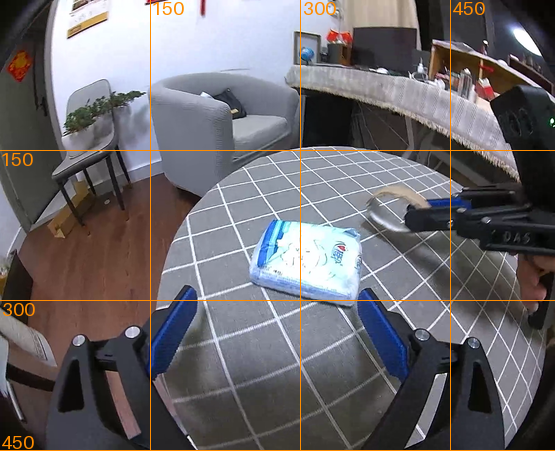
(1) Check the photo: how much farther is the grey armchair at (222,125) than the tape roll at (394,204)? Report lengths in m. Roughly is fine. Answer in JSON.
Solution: {"answer_m": 0.44}
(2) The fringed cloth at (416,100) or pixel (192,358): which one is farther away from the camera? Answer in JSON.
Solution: {"answer": "fringed cloth at (416,100)"}
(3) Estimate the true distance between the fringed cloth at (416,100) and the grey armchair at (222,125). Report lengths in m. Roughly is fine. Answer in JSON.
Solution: {"answer_m": 0.81}
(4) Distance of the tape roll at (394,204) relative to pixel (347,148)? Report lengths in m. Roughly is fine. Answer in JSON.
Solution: {"answer_m": 0.16}
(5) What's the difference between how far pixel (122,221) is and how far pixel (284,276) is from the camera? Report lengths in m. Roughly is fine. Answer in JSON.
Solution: {"answer_m": 0.84}
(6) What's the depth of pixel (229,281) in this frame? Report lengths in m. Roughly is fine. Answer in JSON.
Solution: {"answer_m": 0.15}
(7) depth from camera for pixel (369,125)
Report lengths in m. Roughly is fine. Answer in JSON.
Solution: {"answer_m": 1.37}
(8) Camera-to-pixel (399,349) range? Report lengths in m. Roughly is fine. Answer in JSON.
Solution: {"answer_m": 0.06}
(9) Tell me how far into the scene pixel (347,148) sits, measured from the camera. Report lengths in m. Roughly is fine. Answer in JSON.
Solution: {"answer_m": 0.34}
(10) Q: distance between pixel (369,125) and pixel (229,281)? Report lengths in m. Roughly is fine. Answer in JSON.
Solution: {"answer_m": 1.66}
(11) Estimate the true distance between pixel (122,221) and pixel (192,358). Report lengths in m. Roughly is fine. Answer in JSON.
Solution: {"answer_m": 1.19}
